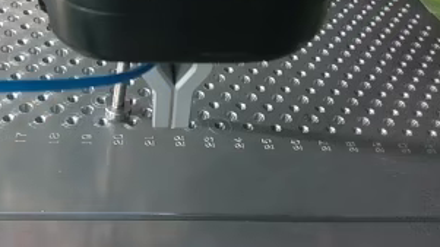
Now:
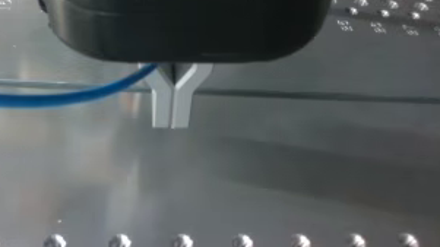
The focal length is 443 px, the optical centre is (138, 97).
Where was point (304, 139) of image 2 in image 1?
out of view
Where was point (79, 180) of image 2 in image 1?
out of view
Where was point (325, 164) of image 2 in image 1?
out of view
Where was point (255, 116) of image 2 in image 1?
[179, 239]
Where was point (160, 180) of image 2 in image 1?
out of view
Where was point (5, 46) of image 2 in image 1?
out of view
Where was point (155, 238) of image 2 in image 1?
out of view
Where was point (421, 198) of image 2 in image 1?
out of view
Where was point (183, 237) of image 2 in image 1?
out of view
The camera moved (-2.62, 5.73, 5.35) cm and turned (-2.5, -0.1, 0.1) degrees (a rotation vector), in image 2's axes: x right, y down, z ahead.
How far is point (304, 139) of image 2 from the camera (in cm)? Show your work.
In image 1: out of view, so can't triangulate
Depth ≈ 18.1 cm
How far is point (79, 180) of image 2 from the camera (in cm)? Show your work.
In image 1: out of view, so can't triangulate
Depth ≈ 15.3 cm
